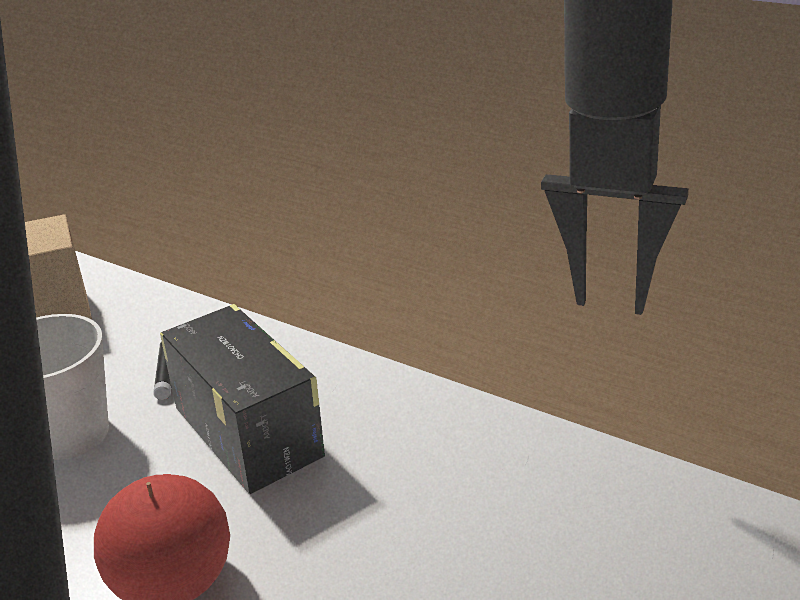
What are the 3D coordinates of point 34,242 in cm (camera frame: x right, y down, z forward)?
(-31.6, -5.0, 77.8)

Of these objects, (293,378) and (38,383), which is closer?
(38,383)

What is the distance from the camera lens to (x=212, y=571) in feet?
1.751

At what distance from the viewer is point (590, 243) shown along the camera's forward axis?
2486mm

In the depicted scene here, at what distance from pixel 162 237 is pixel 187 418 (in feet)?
6.559

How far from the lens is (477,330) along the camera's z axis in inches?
84.67

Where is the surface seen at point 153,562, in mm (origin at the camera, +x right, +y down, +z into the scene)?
(-140, 149, 511)

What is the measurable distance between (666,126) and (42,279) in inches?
108.88

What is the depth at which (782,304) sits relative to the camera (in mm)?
2197

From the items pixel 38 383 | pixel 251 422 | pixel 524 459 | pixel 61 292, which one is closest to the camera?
pixel 38 383

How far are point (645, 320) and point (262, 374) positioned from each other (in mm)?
1679

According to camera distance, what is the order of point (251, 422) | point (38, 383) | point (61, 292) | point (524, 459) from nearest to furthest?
point (38, 383) → point (251, 422) → point (524, 459) → point (61, 292)

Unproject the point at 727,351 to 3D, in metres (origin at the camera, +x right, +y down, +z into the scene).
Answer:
(0.744, 0.117, 2.044)

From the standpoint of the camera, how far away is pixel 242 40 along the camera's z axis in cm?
424.5

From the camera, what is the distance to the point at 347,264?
2.438 meters

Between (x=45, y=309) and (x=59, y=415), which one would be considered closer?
(x=59, y=415)

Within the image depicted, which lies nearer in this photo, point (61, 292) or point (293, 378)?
point (293, 378)

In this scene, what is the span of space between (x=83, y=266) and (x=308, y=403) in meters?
0.400

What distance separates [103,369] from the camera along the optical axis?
2.189 feet

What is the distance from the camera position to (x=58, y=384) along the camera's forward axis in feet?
2.054

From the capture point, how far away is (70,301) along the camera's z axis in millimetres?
794

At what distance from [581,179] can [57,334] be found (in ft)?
1.355

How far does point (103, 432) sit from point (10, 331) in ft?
1.538
